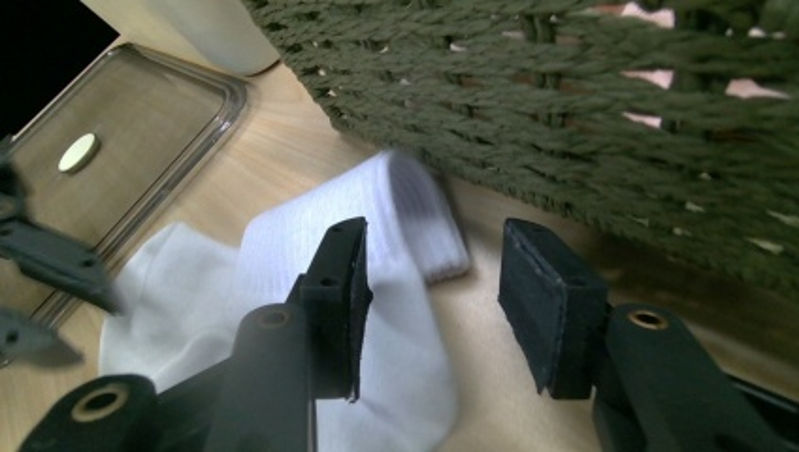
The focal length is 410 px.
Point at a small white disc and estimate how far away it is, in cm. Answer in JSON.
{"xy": [78, 151], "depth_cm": 30.9}
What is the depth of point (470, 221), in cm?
14.0
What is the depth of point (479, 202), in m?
0.14
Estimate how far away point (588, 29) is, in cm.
7.0
